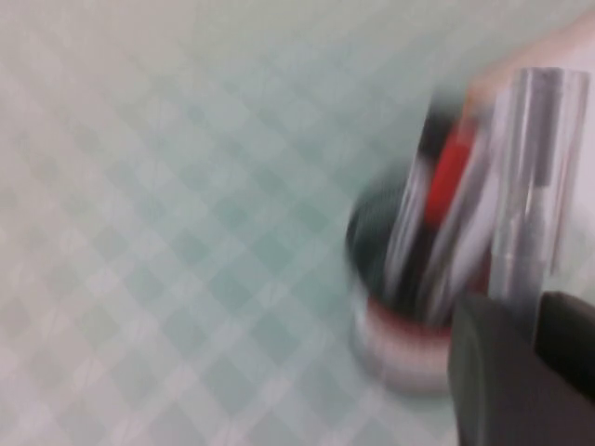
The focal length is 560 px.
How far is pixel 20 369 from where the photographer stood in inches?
15.29

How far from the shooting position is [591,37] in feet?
1.656

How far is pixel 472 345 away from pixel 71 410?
33.8 centimetres

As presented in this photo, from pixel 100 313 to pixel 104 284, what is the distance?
2.4 cm

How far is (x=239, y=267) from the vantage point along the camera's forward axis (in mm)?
424

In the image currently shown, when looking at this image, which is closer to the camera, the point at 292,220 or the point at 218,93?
the point at 292,220

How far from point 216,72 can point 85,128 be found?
0.447 ft

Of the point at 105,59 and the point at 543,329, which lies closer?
the point at 543,329

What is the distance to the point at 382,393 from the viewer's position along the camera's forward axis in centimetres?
35.5

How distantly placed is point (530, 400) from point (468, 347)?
0.081ft

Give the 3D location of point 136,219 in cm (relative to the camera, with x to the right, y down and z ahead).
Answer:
(-12.6, -0.8, 46.3)

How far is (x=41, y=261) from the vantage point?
0.443 meters

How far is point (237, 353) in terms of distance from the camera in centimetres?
38.3

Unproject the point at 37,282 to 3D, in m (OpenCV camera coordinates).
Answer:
(-0.192, 0.041, 0.431)

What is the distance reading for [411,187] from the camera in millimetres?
305

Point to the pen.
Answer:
(538, 177)

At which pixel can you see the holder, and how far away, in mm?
(409,308), 304 mm

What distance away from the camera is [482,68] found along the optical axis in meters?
0.507
